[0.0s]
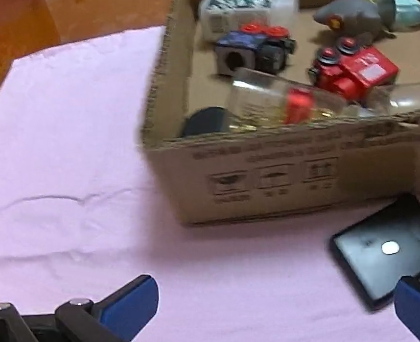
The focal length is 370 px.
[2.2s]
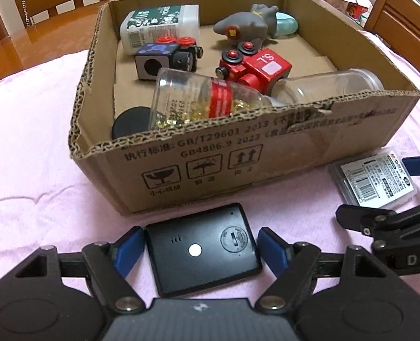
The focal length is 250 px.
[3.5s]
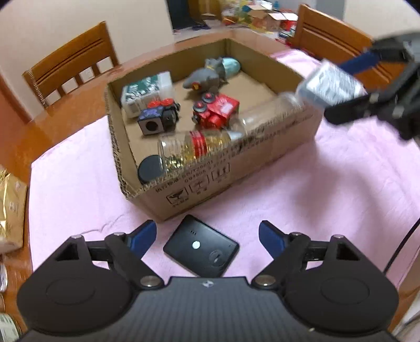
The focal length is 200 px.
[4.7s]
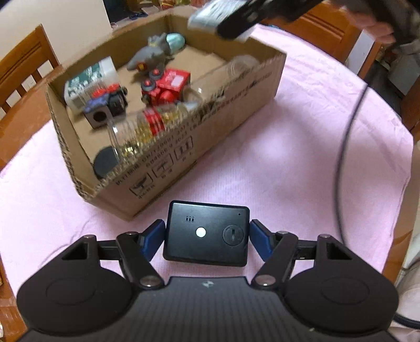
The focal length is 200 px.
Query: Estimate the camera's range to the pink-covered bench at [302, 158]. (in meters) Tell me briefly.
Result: Its depth is about 0.211 meters.
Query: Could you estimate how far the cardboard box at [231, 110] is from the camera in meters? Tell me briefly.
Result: Looks like 0.182 meters.
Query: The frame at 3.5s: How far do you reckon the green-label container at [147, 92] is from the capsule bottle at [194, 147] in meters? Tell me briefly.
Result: roughly 0.145 meters
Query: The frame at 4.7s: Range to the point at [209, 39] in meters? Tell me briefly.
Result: 0.252 meters, roughly.
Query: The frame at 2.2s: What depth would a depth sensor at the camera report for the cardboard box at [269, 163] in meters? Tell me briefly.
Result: I'd estimate 0.153 meters.
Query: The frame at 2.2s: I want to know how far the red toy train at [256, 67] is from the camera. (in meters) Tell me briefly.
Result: The depth is 0.183 meters.
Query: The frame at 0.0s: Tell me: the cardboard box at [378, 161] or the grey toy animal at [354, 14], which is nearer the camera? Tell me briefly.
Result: The cardboard box is in front.
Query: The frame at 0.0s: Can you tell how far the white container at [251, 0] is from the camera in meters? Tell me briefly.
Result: Depth: 0.284 meters.
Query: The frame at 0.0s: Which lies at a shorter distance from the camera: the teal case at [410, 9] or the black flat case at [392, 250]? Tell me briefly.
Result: The black flat case.
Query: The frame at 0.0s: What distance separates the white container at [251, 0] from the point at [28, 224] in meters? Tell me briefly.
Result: ~0.252 meters
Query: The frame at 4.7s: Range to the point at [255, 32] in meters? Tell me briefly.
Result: It's 0.343 meters away.
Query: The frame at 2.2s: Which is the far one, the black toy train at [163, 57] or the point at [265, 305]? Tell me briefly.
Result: The black toy train at [163, 57] lies farther out.
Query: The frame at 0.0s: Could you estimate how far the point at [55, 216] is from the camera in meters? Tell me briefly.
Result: It's roughly 0.250 meters from the lens.
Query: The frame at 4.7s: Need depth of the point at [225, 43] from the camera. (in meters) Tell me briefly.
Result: I'd estimate 0.236 meters.
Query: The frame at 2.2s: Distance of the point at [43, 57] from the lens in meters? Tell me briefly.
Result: Estimated at 0.283 meters.
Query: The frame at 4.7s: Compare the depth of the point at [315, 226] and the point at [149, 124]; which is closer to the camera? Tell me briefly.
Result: The point at [149, 124] is nearer the lens.
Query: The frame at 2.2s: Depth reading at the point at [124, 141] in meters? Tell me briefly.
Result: 0.103 meters from the camera.
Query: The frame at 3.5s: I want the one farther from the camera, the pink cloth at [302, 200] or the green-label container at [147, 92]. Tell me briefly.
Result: The green-label container.
